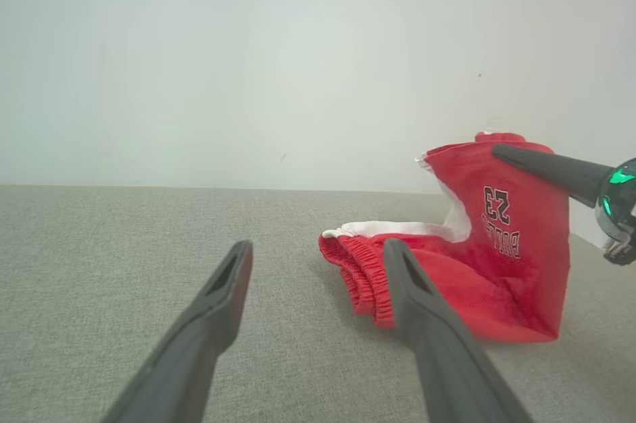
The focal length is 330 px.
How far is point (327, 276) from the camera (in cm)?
30.3
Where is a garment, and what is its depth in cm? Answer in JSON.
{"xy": [492, 256], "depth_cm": 31.1}
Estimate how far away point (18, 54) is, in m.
0.420
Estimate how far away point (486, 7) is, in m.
0.601
